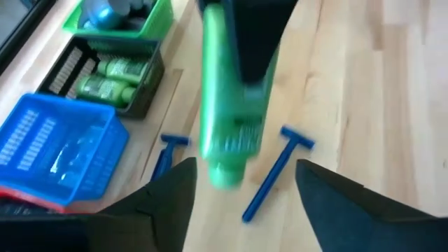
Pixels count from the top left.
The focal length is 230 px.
Keeping the green bottle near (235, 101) where it is, which way must the black basket near (87, 50) be moved to reach it, right or left?
A) left
B) right
=> B
Against the green bottle, is the black basket near (87, 50) down or up in the picture?
A) up
B) down
=> A
In this wrist-camera image, is the black basket near (87, 50) farther from the camera than the green bottle or closer to it?
A) closer
B) farther
=> B
